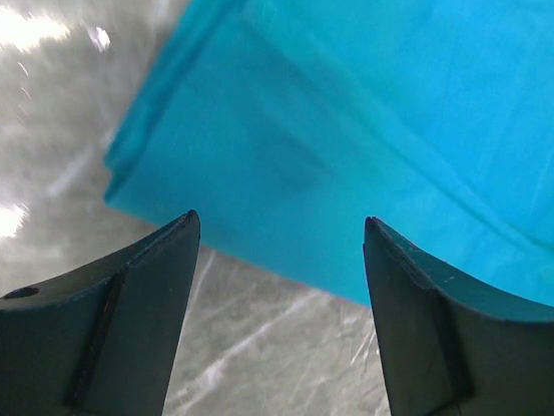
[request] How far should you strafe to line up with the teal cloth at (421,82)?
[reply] Estimate: 7.9 cm right.
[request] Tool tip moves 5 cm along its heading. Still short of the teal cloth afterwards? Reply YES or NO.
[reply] YES.
